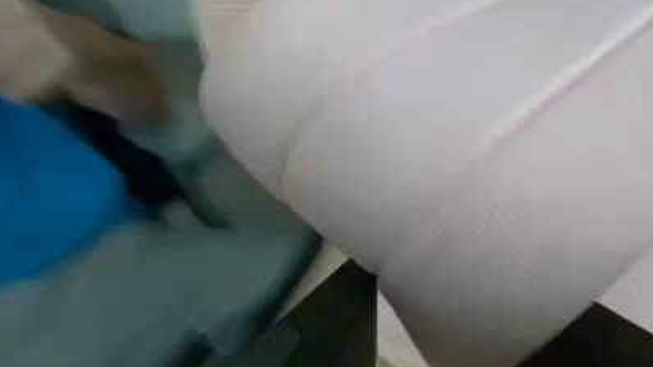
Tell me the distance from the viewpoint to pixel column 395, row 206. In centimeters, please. 8.6
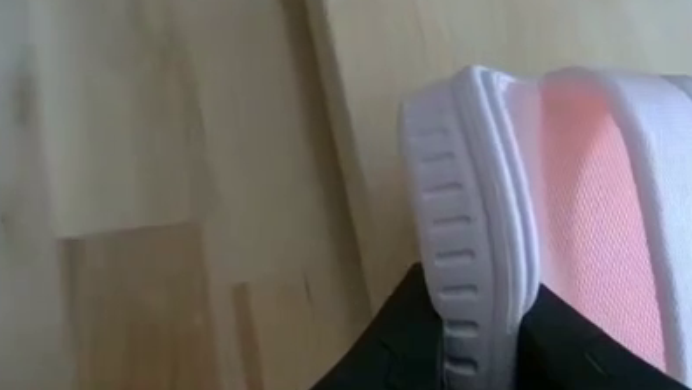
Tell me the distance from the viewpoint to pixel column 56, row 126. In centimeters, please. 17.5
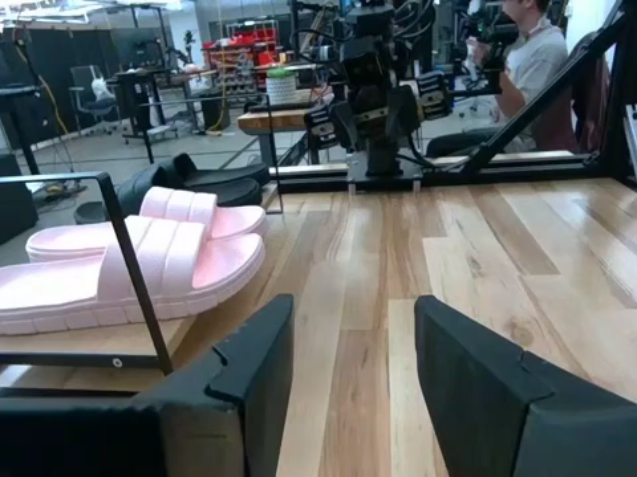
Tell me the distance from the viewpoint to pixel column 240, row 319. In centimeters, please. 43.0
